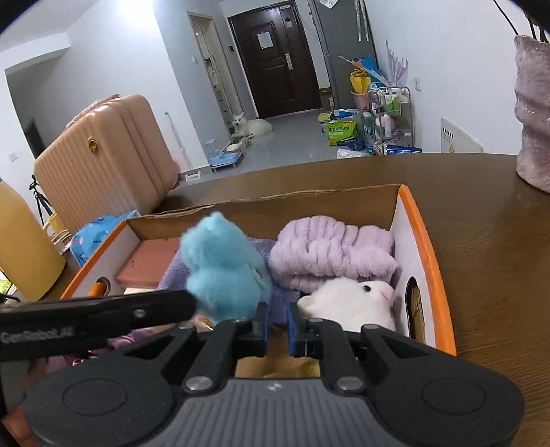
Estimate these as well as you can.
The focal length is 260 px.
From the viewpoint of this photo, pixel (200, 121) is 2.520m away.
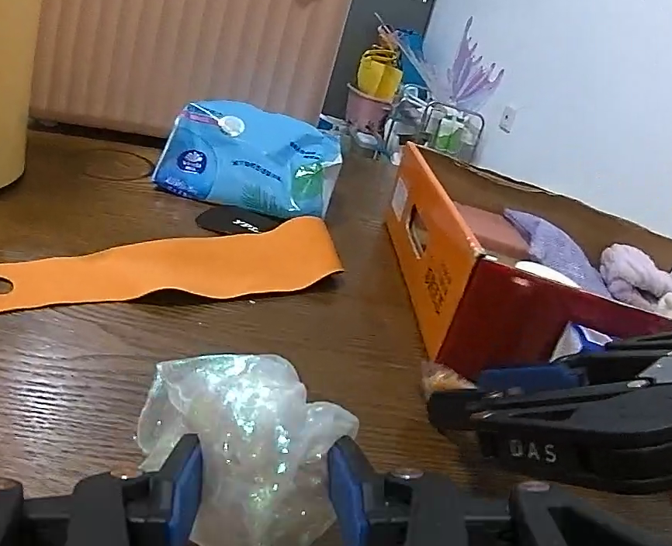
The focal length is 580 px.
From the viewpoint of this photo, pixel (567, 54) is 1.679m away.
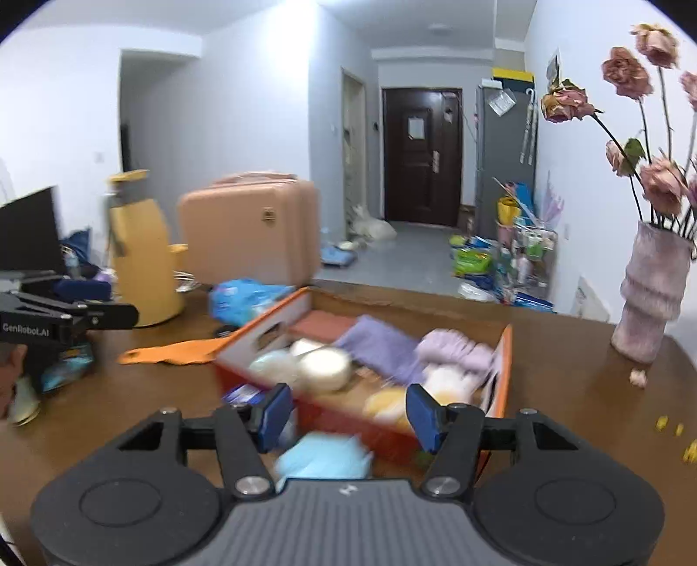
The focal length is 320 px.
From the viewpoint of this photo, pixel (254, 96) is 2.492m away.
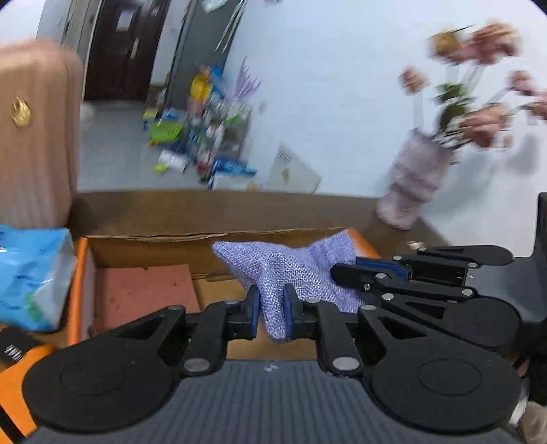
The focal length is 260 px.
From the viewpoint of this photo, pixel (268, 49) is 1.579m away.
